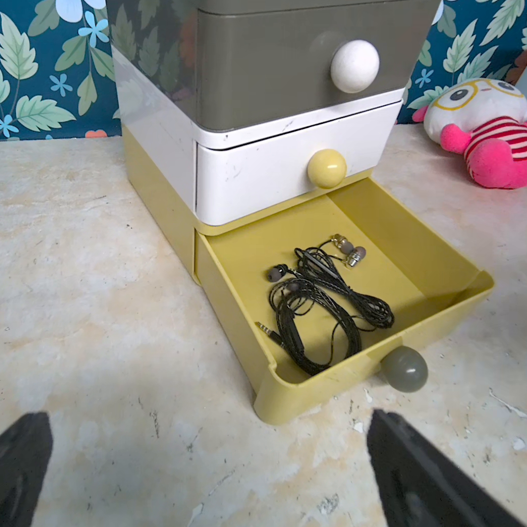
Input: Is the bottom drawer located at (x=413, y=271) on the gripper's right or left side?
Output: right
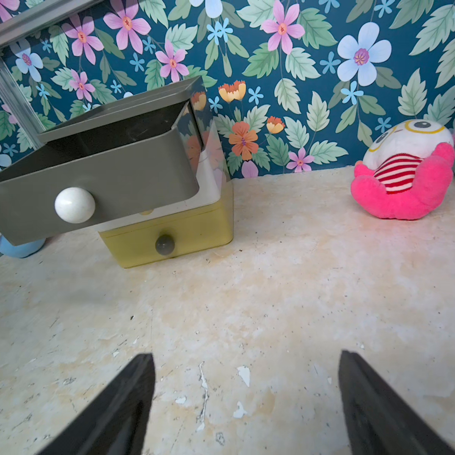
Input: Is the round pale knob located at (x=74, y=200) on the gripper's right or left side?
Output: left
